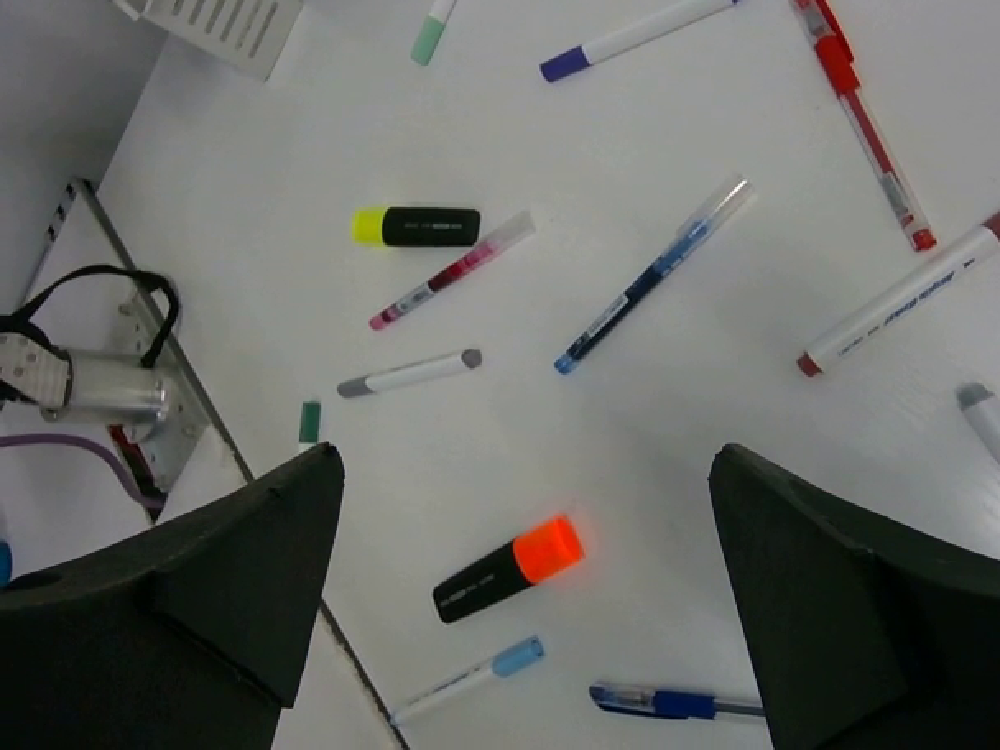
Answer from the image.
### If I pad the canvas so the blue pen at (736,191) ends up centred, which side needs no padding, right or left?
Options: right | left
left

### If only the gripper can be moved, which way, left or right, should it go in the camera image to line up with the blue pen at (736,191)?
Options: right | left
right

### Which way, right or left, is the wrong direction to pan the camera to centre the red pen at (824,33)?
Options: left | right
left

